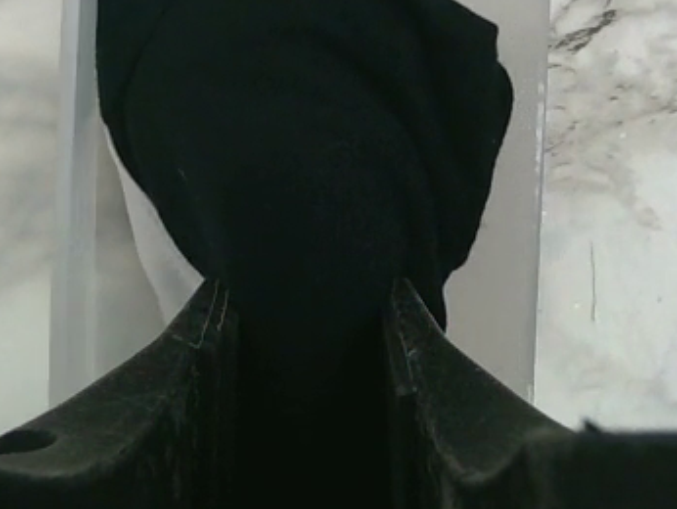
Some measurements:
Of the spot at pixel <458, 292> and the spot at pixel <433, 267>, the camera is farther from the spot at pixel <458, 292>.
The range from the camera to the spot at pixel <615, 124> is 19 cm.
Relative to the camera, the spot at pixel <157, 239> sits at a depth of 15 cm.
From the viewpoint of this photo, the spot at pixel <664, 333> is 20 cm away.
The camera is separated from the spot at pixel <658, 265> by 20 cm.
